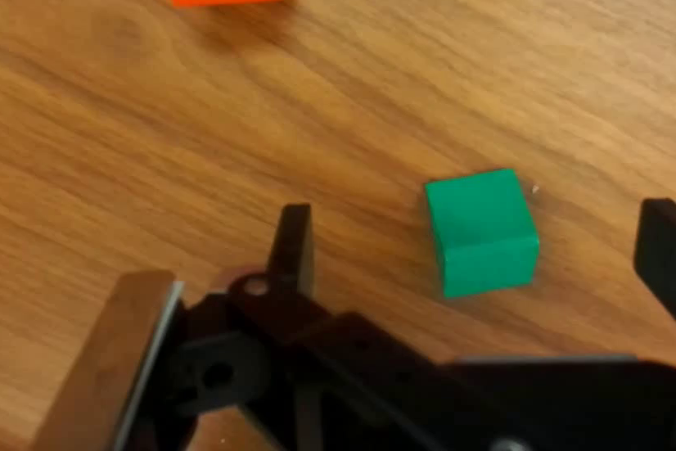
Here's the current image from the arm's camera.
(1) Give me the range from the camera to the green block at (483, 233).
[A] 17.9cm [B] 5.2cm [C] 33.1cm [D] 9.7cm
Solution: A
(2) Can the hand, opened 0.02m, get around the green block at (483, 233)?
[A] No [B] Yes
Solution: A
